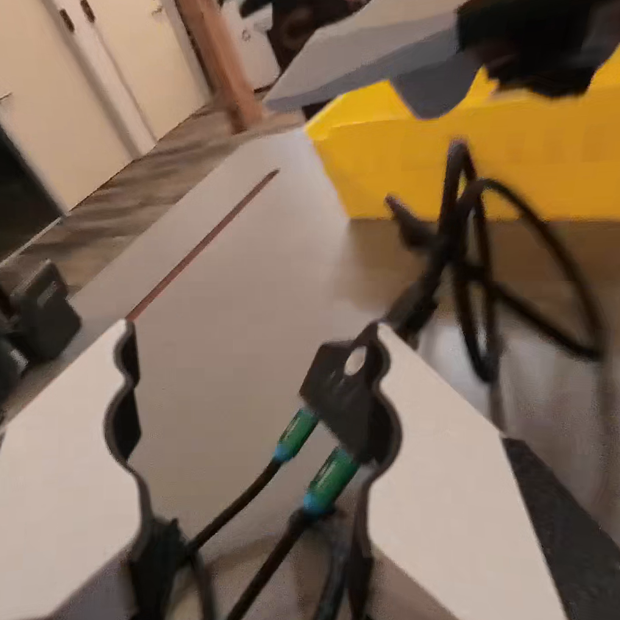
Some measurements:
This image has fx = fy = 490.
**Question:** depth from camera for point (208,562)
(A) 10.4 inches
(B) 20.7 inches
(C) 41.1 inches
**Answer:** A

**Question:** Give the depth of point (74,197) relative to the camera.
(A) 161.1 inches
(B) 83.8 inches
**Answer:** A

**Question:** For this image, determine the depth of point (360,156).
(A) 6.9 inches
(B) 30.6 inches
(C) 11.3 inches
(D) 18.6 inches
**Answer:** D

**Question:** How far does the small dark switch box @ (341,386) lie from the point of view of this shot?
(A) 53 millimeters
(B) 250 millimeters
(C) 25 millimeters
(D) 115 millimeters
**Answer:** B

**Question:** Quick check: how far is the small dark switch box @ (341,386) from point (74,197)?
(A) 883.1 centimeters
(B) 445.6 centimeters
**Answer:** B

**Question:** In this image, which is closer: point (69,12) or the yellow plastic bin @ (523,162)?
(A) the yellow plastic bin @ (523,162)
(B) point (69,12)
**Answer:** A

